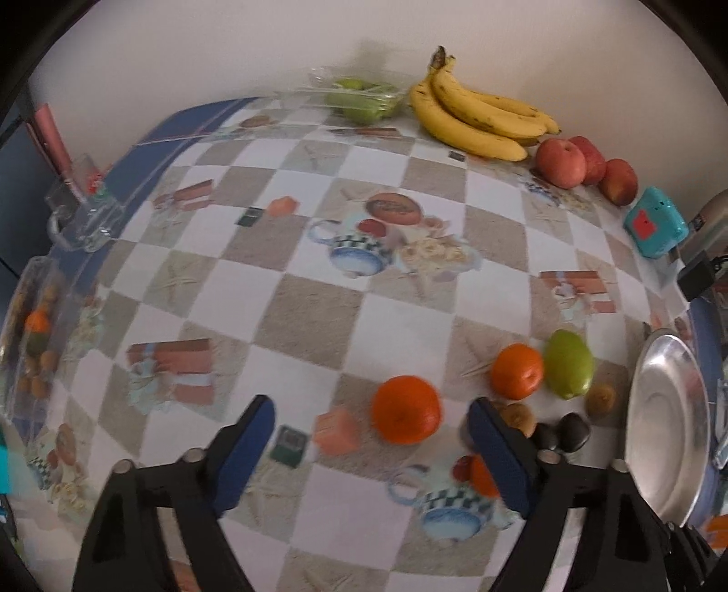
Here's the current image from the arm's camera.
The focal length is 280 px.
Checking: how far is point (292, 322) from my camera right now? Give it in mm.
It's 194 millimetres away.
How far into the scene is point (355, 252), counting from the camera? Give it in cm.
Depth: 22.1 centimetres.
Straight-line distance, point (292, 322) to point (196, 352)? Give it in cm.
Roughly 7.9 centimetres in a straight line.
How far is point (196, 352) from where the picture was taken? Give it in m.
Estimated at 0.181 metres.
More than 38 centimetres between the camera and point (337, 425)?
no
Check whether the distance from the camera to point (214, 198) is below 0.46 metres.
yes
